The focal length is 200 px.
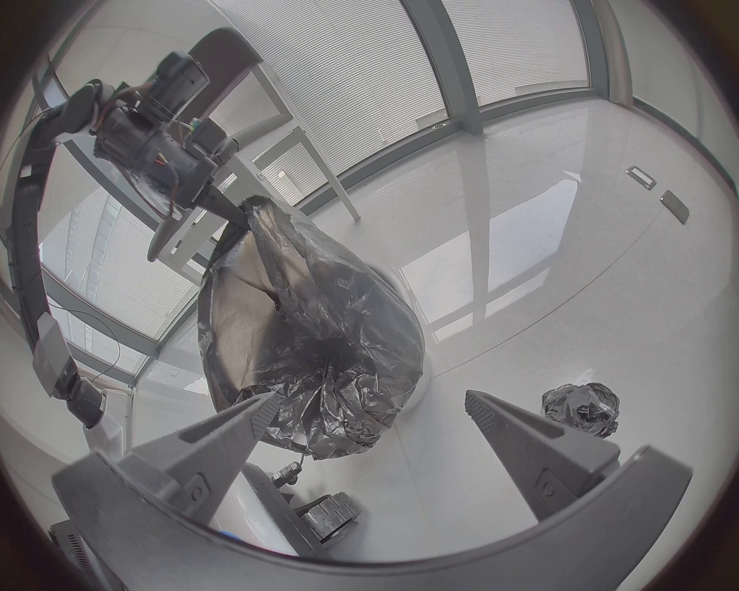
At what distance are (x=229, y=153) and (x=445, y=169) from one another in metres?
0.73

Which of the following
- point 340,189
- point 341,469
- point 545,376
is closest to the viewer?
point 545,376

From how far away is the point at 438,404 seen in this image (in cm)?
32.9

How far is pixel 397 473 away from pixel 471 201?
70.7cm

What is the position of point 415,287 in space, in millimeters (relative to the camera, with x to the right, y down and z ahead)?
(113, -20, 477)

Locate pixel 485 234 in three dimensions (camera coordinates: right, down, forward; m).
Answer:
(0.301, -0.157, 0.454)

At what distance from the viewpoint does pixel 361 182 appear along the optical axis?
34.06 inches

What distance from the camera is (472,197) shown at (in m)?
0.53

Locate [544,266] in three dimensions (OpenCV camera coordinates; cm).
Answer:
(38.4, -6.3, 34.5)

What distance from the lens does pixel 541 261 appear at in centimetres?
35.4

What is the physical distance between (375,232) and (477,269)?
1.154 feet

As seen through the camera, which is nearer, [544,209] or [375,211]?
[544,209]

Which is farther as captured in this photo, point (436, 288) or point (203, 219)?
point (436, 288)

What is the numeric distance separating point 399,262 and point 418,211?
0.21 meters

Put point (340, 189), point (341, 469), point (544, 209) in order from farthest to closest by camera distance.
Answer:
point (340, 189) → point (544, 209) → point (341, 469)

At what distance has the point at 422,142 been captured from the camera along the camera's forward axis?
78.1 centimetres

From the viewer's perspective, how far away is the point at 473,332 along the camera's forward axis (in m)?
0.36

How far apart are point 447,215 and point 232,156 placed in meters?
0.54

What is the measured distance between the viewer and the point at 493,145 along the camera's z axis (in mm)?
616

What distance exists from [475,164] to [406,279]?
1.777 ft

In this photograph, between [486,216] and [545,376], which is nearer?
[545,376]

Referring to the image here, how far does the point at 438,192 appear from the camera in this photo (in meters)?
0.61

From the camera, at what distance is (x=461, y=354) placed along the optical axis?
354 mm
